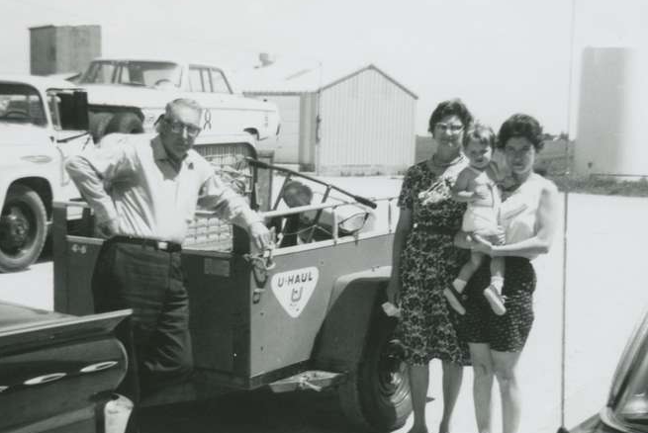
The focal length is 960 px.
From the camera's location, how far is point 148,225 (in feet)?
14.6

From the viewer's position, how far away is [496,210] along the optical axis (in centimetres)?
456

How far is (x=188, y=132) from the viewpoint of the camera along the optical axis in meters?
4.50

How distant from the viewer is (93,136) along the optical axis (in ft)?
41.2

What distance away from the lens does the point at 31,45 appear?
9.04 metres

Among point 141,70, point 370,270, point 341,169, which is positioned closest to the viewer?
point 370,270

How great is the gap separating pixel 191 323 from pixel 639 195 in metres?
19.1

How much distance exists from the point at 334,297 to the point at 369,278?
22 cm

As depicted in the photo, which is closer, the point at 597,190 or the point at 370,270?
the point at 370,270

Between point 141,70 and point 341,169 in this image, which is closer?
point 141,70

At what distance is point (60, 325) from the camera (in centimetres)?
343

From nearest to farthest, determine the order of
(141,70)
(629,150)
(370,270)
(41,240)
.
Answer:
(370,270), (41,240), (141,70), (629,150)

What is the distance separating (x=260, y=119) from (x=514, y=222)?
1611 centimetres

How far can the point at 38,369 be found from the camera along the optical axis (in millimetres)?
3330

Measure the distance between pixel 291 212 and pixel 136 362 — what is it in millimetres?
1156

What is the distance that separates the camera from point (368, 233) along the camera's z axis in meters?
5.61

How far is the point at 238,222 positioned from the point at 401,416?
1606 millimetres

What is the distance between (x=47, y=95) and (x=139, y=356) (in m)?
7.69

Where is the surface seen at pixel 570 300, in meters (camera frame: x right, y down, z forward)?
(2.42, 0.82, 9.48)

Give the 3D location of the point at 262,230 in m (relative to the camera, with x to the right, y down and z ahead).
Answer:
(-0.29, 0.07, 4.53)

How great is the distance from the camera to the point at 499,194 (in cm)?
461

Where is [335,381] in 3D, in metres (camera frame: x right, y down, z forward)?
(0.06, 0.85, 4.93)
